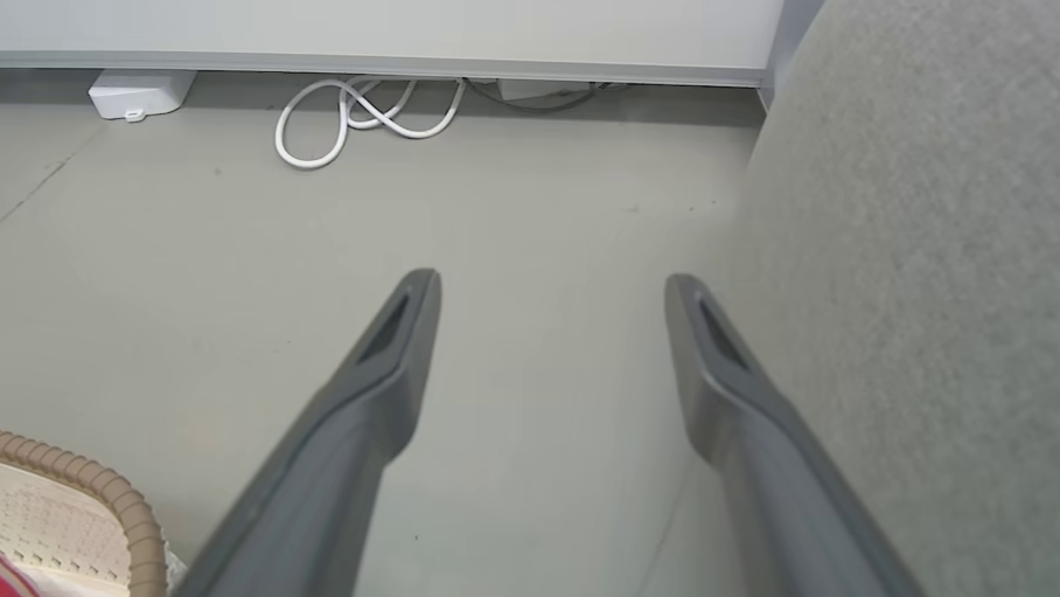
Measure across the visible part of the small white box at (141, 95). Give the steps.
Actual size: about 10.0 cm
Edges: (90, 94), (184, 96)
Size in the image = sqrt((184 - 90)^2 + (96 - 94)^2) = 94 px
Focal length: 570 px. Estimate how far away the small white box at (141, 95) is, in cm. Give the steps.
Distance from the camera = focal length * actual size / size in the image = 570 * 10.0 / 94 = 60.6 cm
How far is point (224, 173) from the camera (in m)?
0.581
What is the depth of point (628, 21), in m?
0.536
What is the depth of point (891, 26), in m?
0.173
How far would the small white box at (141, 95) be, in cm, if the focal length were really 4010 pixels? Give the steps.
Distance from the camera = focal length * actual size / size in the image = 4010 * 10.0 / 94 = 426.6 cm
